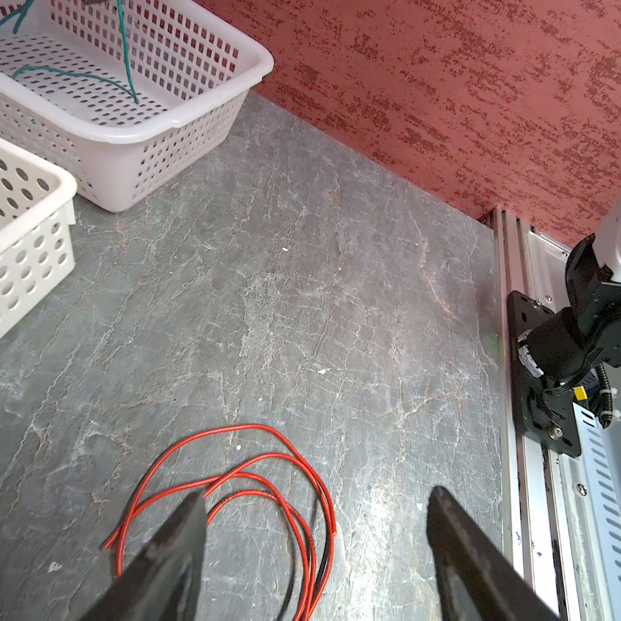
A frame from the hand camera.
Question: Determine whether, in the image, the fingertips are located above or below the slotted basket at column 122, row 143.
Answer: below

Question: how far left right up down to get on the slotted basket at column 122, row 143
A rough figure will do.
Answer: 13 centimetres to the left / 7 centimetres up

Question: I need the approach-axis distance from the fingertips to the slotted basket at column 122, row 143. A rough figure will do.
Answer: ~20 centimetres

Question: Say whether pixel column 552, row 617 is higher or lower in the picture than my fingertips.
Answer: lower

